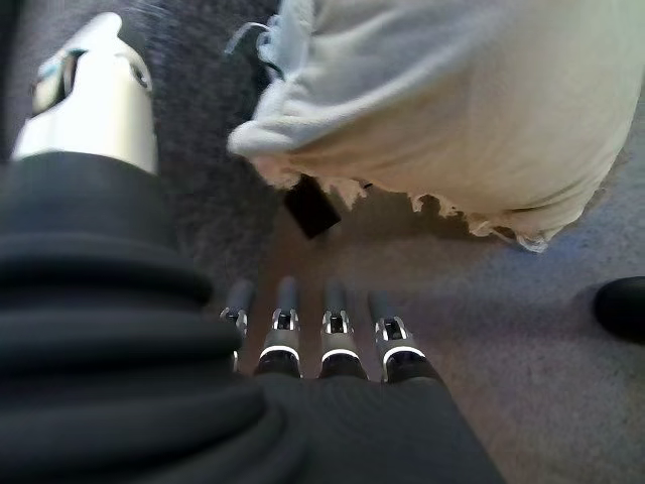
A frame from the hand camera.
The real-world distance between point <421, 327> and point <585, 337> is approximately 12.3 cm.
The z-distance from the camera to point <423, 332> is 31.8 cm.
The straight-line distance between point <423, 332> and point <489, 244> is 10.5 cm.
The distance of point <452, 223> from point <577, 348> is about 13.6 cm.
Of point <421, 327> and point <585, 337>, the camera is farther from point <421, 327>.
